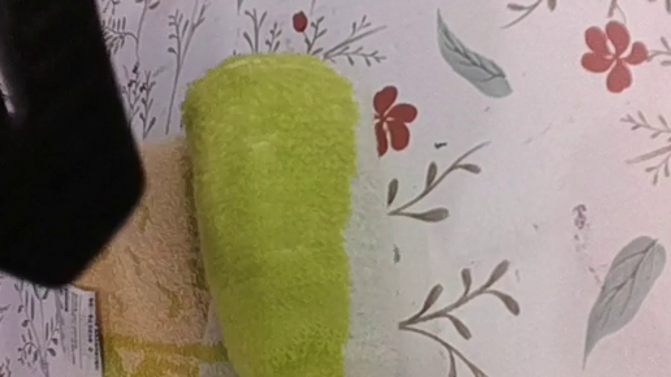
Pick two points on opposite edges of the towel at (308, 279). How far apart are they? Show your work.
Real size ≈ 3.7 cm
Endpoints: (207, 281), (392, 278)
Size in pixels = sqrt((392 - 207)^2 + (281 - 278)^2) = 185 px
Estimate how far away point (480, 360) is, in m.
0.09
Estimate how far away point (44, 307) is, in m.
0.17
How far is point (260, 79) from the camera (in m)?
0.08
